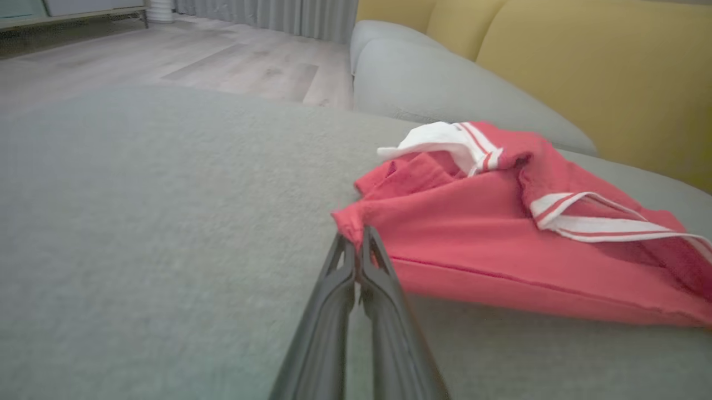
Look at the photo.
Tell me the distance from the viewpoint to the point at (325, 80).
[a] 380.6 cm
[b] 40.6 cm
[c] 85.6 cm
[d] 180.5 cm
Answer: [d] 180.5 cm
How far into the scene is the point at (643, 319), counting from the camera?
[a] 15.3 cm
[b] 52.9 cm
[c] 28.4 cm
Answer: [a] 15.3 cm
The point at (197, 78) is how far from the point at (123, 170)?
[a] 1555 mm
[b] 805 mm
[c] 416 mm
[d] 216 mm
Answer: [a] 1555 mm
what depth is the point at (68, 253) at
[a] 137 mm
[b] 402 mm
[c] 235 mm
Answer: [a] 137 mm
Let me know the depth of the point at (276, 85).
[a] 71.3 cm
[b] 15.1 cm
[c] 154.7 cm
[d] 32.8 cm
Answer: [c] 154.7 cm
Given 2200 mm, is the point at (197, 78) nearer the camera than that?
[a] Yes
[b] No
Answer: [a] Yes
